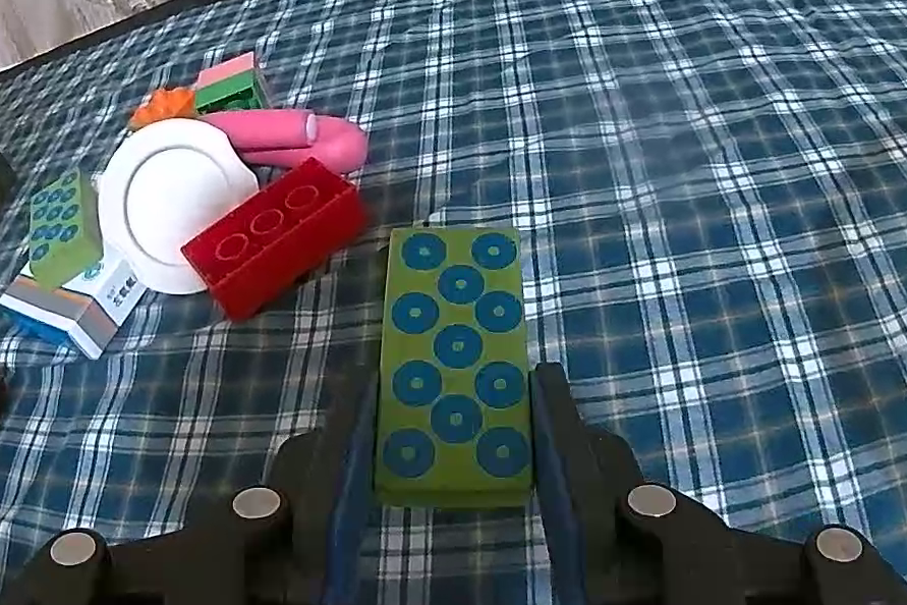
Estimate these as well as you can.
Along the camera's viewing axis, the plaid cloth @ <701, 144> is 234 millimeters out.
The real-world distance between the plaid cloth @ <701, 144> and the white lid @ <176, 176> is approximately 203 millimeters.
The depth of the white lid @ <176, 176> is 219 millimeters.
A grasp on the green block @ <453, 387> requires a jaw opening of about 27 millimeters.
